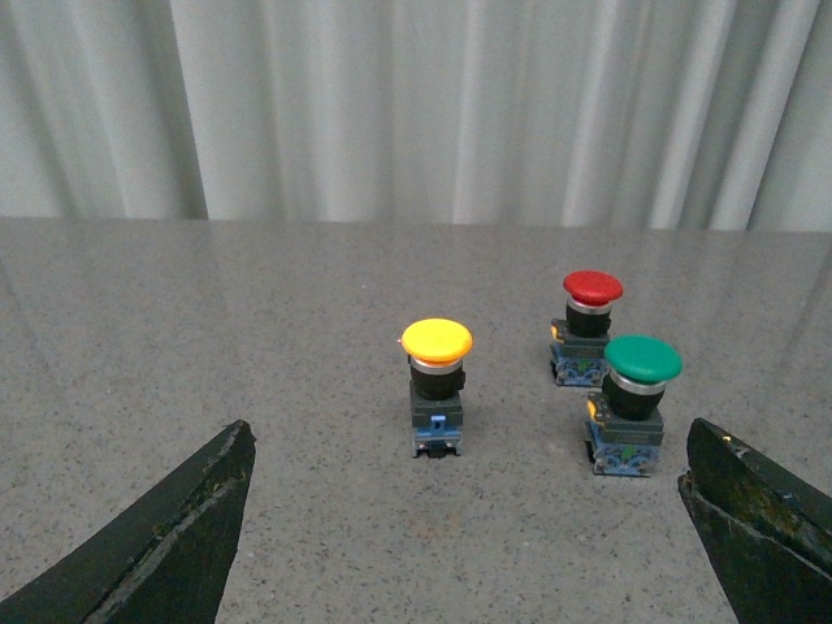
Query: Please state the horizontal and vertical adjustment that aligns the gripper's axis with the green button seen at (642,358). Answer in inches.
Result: Shift 4.2 in right and 3.1 in down.
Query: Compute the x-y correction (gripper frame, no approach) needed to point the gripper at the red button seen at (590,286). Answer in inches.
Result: It's 4.2 in right and 3.2 in down in the gripper's frame.
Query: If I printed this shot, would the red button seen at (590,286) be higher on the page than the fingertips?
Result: Yes.
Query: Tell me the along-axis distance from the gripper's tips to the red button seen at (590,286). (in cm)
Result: Looks like 22.9 cm.
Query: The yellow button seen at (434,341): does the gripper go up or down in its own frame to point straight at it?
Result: Shift down.
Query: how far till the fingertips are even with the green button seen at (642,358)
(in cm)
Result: Around 13.9 cm to go.
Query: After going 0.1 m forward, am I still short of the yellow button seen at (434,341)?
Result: Yes
